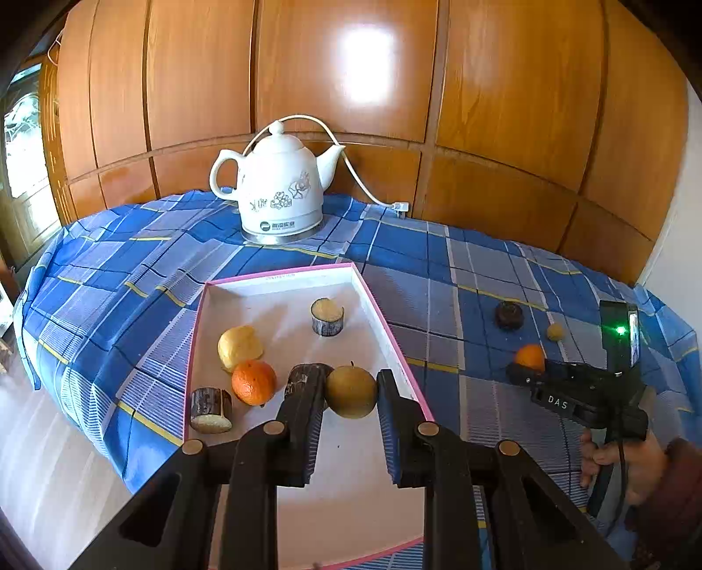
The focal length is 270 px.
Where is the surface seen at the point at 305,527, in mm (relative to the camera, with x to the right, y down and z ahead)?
(-31, 156, 141)

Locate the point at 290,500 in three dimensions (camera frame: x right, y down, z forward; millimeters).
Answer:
(-43, 142, 156)

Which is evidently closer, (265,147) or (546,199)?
(265,147)

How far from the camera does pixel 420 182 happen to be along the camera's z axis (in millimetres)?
510

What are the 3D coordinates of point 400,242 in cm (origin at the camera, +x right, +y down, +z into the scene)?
(8.8, -10.8, 44.5)

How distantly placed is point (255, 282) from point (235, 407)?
0.156m

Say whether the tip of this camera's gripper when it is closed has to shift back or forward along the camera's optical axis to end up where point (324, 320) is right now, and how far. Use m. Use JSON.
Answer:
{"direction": "forward", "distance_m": 0.133}

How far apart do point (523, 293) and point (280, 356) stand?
37.8 centimetres

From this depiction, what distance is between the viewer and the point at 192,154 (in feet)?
1.768

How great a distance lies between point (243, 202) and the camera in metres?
0.387

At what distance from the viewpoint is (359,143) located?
1.576 feet

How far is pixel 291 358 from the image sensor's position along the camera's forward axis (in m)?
0.254

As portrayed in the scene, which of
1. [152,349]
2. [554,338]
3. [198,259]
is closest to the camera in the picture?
[152,349]

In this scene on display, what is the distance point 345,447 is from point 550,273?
0.509 m

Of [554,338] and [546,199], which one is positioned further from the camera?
[546,199]

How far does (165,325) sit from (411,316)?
30.3 centimetres

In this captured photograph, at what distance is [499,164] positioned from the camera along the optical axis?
0.434 m

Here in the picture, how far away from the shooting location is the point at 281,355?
25.7 centimetres

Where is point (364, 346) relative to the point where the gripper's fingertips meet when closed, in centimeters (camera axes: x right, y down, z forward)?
(1.6, 0.6, 14.0)

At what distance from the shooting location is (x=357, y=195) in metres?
0.558

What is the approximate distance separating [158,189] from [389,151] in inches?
27.15

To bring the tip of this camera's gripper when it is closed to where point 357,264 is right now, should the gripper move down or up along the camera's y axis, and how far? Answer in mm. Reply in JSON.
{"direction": "up", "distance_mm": 94}

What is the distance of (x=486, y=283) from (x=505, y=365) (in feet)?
0.526

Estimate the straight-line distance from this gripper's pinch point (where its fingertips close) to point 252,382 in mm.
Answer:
102

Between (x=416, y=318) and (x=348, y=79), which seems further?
(x=348, y=79)

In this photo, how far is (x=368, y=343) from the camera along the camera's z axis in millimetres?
273

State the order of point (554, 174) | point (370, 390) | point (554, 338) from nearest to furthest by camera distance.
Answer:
point (370, 390) → point (554, 338) → point (554, 174)
